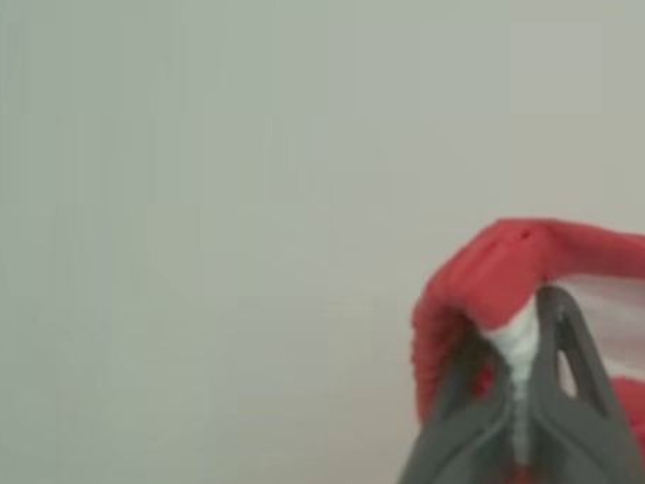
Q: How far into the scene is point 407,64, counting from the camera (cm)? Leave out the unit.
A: 24.8
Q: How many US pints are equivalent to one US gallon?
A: Eight pints
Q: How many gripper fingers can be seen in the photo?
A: Two fingers
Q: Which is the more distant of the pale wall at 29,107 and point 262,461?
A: point 262,461
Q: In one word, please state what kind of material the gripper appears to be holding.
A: Fabric
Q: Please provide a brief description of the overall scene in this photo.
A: A dark grey gripper at the lower right is grasping a piece of red and white fabric, which folds over its fingertips. The background is a plain, pale surface that shifts softly from greenish grey to beige. The image is rather blurry, and no other distinct objects are apparent.
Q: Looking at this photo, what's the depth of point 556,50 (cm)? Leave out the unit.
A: 26.7
